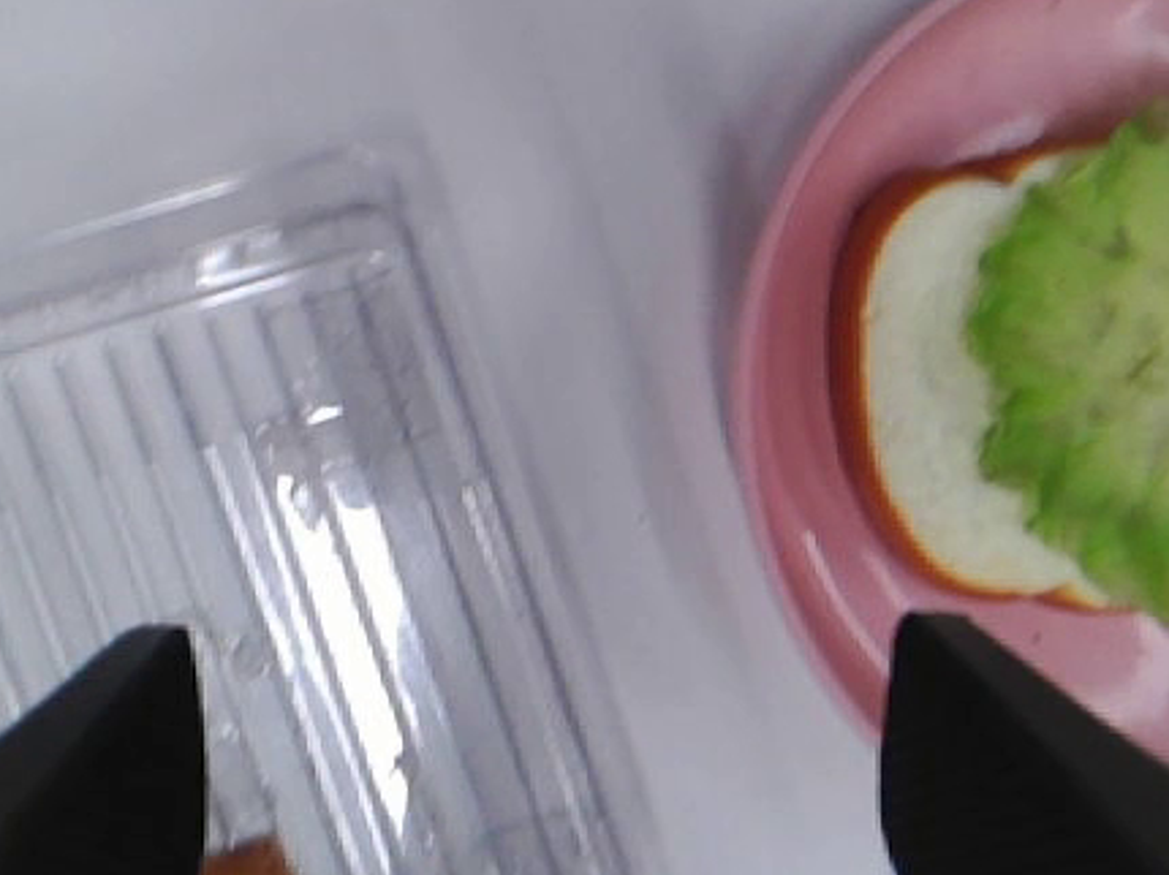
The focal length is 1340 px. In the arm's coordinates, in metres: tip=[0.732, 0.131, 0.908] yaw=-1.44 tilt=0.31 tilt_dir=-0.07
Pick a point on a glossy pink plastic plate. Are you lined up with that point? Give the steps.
Glossy pink plastic plate: pixel (1096, 20)
Where the gripper would land: (469, 453)
Offset right in the picture ≈ 0.134 m
Offset up in the picture ≈ 0.098 m
Picture right, in the arm's axes = (cos(yaw), sin(yaw)) = (cos(-1.44), sin(-1.44)) = (0.130, -0.991)
Picture up, in the arm's axes = (-sin(yaw), cos(yaw)) = (0.991, 0.130)
Move = offset right * picture right + offset up * picture up = 0.134 * (0.130, -0.991) + 0.098 * (0.991, 0.130) = (0.115, -0.120) m
Goal = tip + move = (0.732, 0.131) + (0.115, -0.120) = (0.847, 0.011) m
Length of the move = sqrt(0.115^2 + (-0.120)^2) = 0.166 m
Lined up (within 0.02 m)? 0.166 >= 0.02, so no
